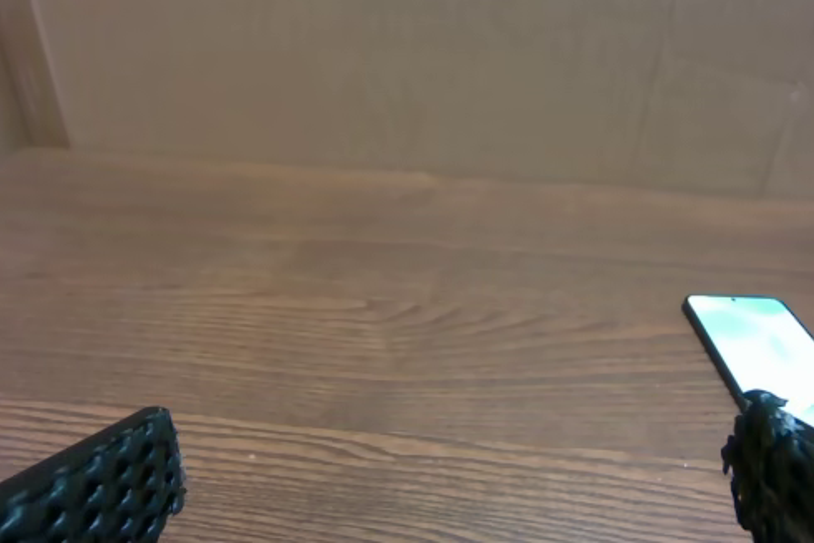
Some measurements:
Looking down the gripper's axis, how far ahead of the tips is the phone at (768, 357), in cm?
Around 21.5 centimetres
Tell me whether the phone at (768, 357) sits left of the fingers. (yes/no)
No
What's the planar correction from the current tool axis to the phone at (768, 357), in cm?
Right: 21.8 centimetres / down: 15.1 centimetres
